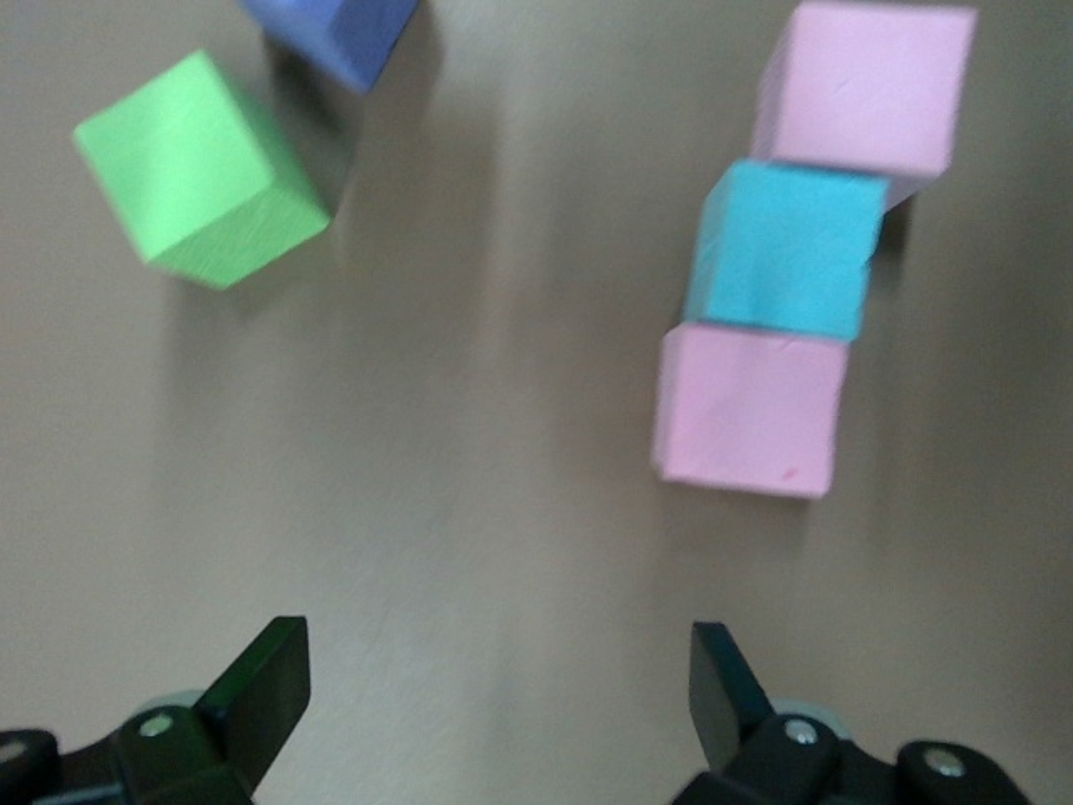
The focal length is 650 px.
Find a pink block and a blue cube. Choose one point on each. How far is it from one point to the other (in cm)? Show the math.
Pink block: at (746, 411), depth ≈ 25.1 cm
Blue cube: at (788, 235), depth ≈ 24.7 cm
Difference across the image ≈ 6.9 cm
Depth difference = 25.1 − 24.7 = 0.4 cm
Straight-line distance = √(difference across the image² + depth difference²) = √(6.9² + 0.4²) = 6.9 cm
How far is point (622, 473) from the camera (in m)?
0.31
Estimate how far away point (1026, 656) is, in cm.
31.3
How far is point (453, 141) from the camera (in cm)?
30.4
